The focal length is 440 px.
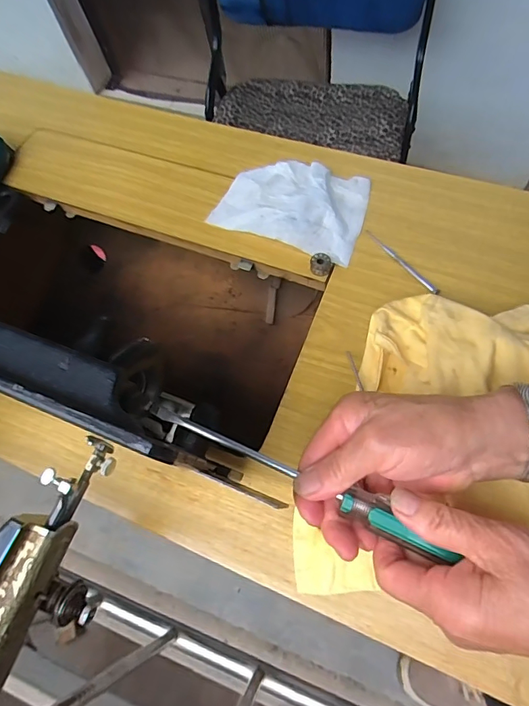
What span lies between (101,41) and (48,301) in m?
1.30

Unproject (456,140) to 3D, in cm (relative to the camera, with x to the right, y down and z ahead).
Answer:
(54.9, -61.1, 118.4)

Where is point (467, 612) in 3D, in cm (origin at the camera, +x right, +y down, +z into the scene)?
(10.0, 12.5, 22.8)

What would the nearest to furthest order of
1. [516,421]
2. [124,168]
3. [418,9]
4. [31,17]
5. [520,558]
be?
[520,558]
[516,421]
[124,168]
[418,9]
[31,17]

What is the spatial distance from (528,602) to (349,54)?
114.2cm

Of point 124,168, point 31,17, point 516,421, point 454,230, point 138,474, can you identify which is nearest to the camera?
point 516,421

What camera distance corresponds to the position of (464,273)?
16.22 inches

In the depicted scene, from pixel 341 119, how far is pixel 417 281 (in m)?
0.69

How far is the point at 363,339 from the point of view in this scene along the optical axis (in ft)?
1.32

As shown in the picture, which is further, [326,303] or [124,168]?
[124,168]

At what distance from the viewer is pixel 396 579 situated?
0.26 metres

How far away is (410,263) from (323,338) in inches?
4.60

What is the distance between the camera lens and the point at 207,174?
19.79 inches

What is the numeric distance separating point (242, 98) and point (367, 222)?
2.318 ft

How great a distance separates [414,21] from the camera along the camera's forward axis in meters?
0.81

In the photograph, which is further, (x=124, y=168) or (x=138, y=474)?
(x=124, y=168)

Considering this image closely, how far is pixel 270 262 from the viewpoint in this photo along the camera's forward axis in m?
0.45

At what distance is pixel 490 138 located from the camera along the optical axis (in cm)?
117.4

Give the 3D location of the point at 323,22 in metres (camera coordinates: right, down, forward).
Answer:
(0.126, -0.704, 0.867)

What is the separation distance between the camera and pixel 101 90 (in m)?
1.54

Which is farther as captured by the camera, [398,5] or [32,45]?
[32,45]

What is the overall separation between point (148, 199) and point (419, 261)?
306mm

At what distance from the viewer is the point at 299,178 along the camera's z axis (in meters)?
0.47
